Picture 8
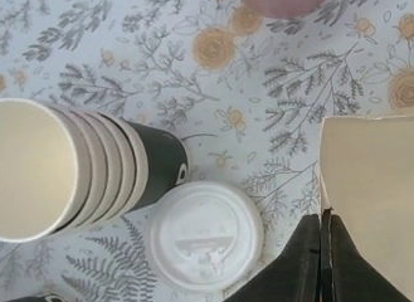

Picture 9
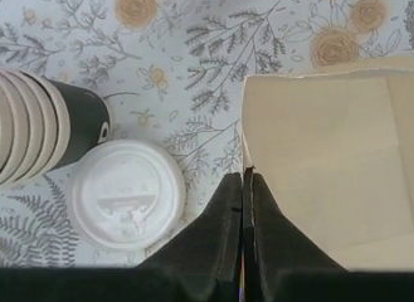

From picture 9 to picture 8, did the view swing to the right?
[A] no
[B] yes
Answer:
A
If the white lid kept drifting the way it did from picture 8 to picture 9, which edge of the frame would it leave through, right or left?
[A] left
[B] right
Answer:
A
